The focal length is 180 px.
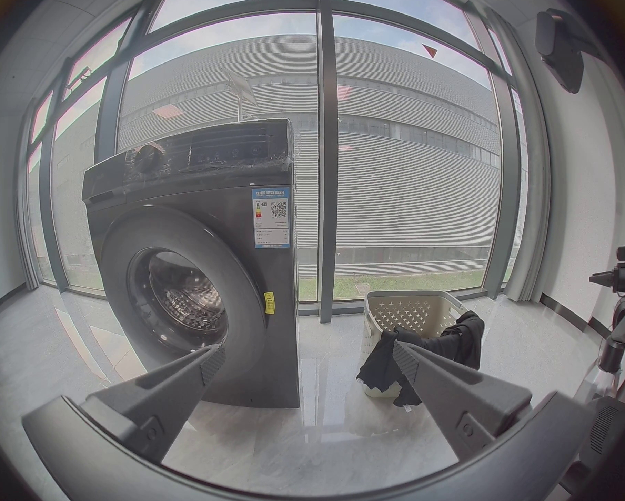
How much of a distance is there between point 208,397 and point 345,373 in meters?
0.547

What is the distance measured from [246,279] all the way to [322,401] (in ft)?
1.902

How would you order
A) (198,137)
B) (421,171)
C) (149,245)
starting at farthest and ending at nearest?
(421,171), (149,245), (198,137)

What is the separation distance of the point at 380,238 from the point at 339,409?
883mm

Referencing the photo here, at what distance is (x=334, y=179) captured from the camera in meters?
0.781

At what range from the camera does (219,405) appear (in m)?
0.469

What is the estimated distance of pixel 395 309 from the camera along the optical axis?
67.6 cm

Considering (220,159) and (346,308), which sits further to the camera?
(346,308)

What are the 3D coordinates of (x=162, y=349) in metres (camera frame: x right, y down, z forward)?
(-0.448, 0.298, 0.389)

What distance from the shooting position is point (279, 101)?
775 mm

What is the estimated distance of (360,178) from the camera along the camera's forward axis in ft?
3.049

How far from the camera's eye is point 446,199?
989mm

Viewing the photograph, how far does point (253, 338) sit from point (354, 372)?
55.7 cm

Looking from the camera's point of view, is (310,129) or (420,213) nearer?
(310,129)

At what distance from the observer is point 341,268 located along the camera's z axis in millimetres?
1073

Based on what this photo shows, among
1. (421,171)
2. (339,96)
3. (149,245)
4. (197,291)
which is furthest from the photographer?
(421,171)

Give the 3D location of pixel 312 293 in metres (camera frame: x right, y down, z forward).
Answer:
(0.000, 0.267, 1.091)

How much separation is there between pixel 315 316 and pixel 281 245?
33.16 inches

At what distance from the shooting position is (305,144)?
854 mm

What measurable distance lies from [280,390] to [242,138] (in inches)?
25.53

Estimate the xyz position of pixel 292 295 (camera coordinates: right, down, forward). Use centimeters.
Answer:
(-4.0, 9.3, 36.0)

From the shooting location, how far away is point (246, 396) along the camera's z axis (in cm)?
45.7

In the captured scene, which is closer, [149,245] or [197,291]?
[149,245]
